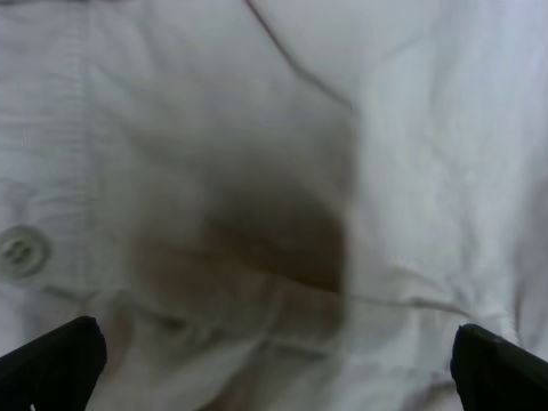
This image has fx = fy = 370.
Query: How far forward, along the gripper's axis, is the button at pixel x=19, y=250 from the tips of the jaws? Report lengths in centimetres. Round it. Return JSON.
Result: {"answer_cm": 4}
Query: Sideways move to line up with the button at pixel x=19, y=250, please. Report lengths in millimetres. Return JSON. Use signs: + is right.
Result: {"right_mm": -95}
